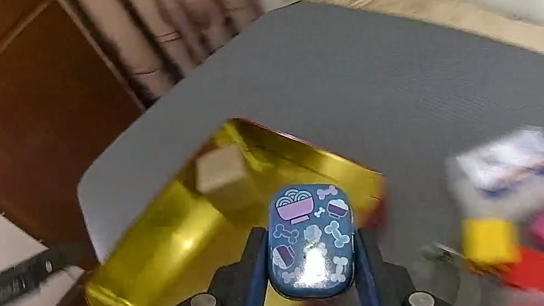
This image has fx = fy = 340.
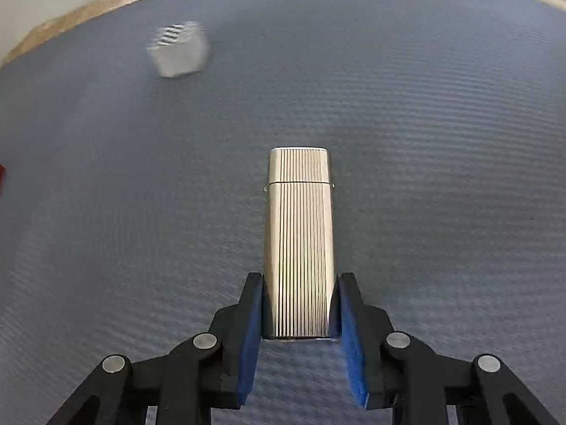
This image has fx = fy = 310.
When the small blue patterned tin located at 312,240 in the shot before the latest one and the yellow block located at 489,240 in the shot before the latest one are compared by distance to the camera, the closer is the small blue patterned tin.
